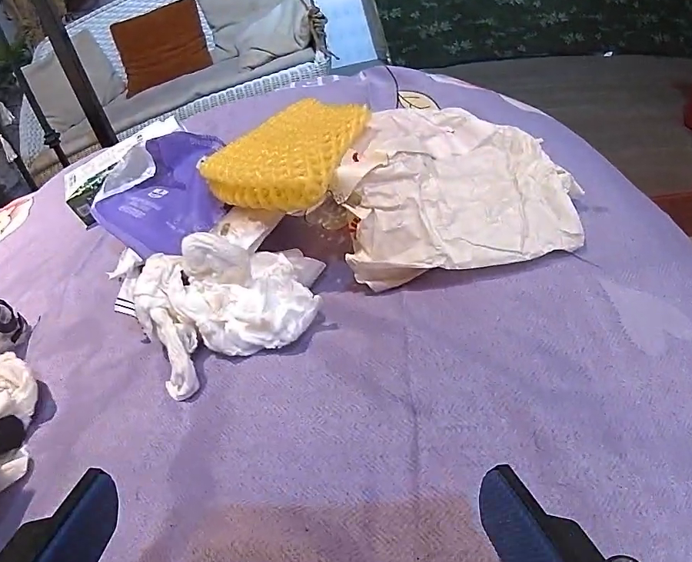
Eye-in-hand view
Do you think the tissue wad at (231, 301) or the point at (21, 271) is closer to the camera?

Pretty sure it's the tissue wad at (231, 301).

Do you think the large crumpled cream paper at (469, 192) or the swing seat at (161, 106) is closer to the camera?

Pretty sure it's the large crumpled cream paper.

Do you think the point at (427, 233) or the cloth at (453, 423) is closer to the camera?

Pretty sure it's the cloth at (453, 423).

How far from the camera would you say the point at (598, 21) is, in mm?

Around 1930 millimetres.

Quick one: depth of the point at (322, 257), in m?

About 0.276 metres.

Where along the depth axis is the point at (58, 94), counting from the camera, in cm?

Its depth is about 155.9 centimetres.

